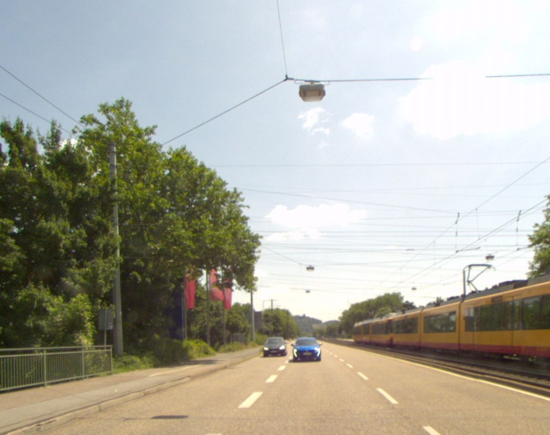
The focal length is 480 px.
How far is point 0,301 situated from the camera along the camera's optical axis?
60.9 feet

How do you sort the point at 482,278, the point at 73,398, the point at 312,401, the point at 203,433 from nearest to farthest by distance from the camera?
the point at 203,433 → the point at 312,401 → the point at 73,398 → the point at 482,278

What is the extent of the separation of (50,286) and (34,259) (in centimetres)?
136

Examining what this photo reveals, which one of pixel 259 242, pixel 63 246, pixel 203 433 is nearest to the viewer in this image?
pixel 203 433

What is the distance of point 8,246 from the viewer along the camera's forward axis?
19.5 m

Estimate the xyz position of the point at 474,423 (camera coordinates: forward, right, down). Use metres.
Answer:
(7.42, 3.43, 3.44)

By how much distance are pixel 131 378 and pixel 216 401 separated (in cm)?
741

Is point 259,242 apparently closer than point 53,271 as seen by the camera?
No

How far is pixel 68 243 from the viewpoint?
68.7 feet

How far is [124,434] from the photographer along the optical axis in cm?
804

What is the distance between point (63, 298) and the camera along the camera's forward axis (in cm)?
2082

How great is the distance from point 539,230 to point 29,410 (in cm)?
4130

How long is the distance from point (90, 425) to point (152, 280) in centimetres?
1638

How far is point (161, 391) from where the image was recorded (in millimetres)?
14286

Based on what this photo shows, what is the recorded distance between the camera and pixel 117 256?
23398 millimetres

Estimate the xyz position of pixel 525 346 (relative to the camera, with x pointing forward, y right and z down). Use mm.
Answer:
(18289, 10338, 5118)

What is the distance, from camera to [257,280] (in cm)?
3013

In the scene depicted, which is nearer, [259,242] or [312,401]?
[312,401]

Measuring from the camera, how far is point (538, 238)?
38.9 m

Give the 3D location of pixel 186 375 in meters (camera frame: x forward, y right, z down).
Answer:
(19.16, -3.60, 6.42)

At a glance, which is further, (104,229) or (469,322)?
(469,322)

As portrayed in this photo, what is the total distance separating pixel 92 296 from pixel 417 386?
14.1 metres

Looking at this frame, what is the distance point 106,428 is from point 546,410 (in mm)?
8471
